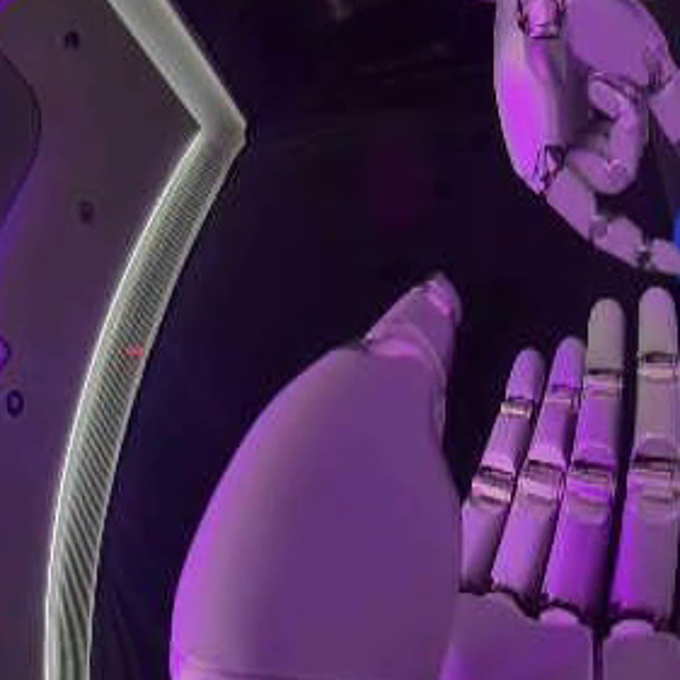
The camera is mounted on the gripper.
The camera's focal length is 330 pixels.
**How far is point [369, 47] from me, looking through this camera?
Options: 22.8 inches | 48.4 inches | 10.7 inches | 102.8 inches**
48.4 inches

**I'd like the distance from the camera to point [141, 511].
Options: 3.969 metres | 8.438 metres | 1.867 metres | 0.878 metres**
0.878 metres

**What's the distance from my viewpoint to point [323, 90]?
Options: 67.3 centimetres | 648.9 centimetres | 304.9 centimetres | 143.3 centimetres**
143.3 centimetres

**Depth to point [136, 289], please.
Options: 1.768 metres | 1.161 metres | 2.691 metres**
1.161 metres

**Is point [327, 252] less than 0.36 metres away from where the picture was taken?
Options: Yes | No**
No

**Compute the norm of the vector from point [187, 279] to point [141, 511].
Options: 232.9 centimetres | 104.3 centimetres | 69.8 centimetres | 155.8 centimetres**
69.8 centimetres

